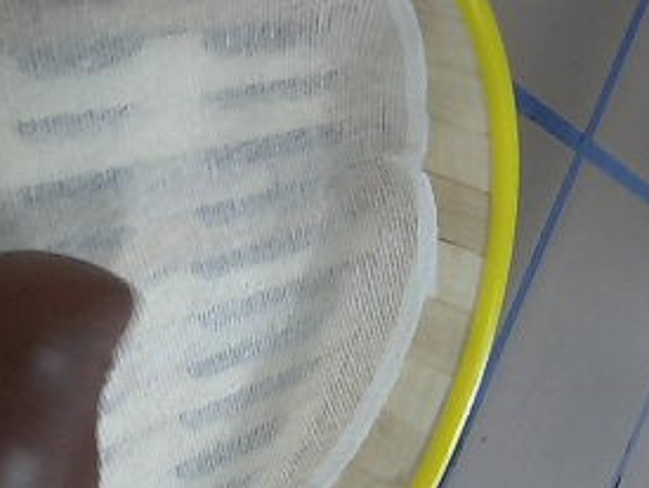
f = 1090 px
Of the spot at pixel (562, 126) and the spot at pixel (425, 430), the one sitting further away is the spot at pixel (562, 126).
The estimated distance from the spot at pixel (577, 397) to the spot at pixel (425, 430) is 15.7 in.
The photo places the spot at pixel (577, 397) at a depth of 26.8 in.
The depth of the spot at pixel (610, 338) exceeds that of the spot at pixel (470, 38) by 16.9 in.
The depth of the spot at pixel (38, 350) is 8.5 in.
In this image, the depth of the spot at pixel (430, 465) is roughly 11.9 in.
